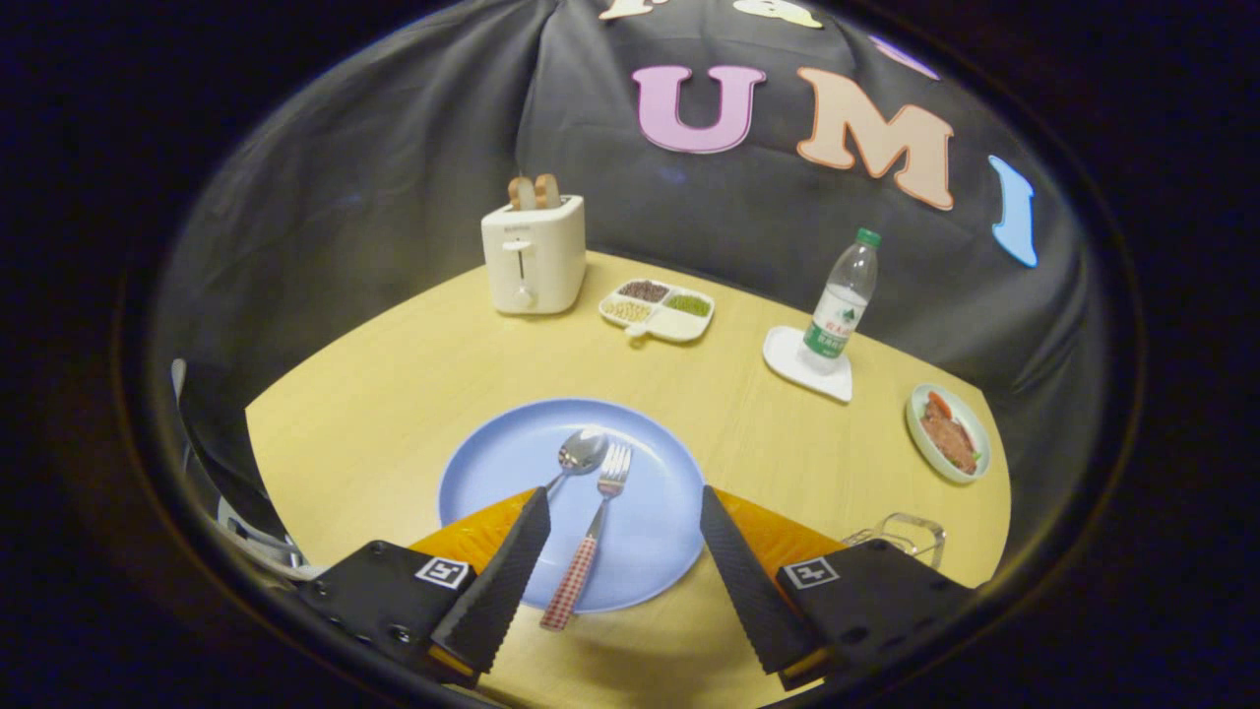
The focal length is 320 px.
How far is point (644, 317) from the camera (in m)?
0.45
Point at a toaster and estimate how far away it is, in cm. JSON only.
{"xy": [535, 255], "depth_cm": 37.9}
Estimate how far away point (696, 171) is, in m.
0.52
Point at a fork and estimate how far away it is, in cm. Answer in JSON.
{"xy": [594, 532], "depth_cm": 20.8}
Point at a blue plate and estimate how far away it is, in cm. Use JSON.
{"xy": [492, 463], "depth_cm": 24.3}
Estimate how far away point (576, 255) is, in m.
0.44
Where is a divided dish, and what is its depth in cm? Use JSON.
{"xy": [657, 310], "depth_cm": 46.6}
